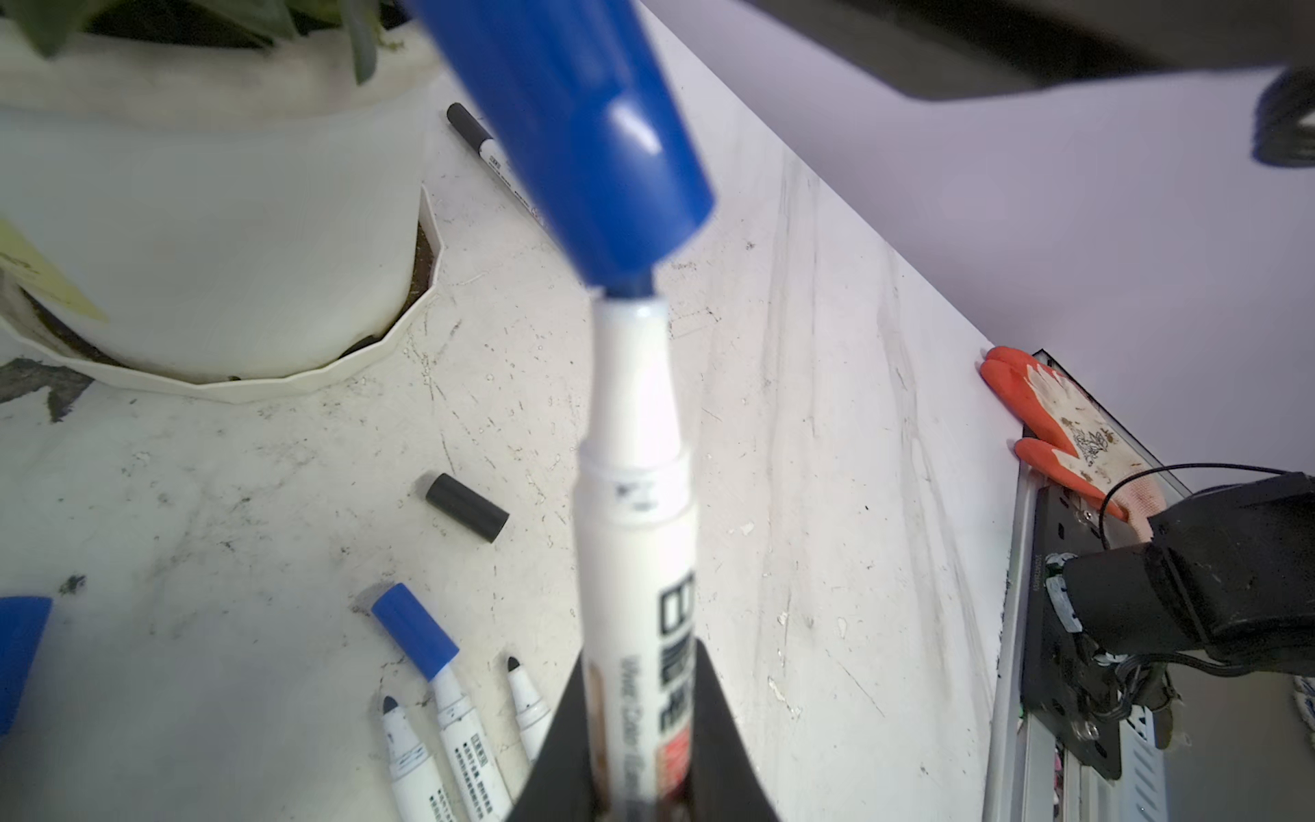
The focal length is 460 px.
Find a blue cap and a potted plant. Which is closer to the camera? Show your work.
Blue cap: pixel (399, 612), depth: about 17.2 cm
Potted plant: pixel (212, 132), depth: about 9.9 cm
Depths: 9.9 < 17.2
Closer to the camera: potted plant
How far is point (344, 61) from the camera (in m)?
0.103
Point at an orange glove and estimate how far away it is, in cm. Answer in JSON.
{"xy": [1079, 452], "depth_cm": 42.8}
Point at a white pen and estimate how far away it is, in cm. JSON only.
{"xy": [418, 783], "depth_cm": 15.2}
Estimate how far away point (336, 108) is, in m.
0.106
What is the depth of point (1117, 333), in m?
0.495
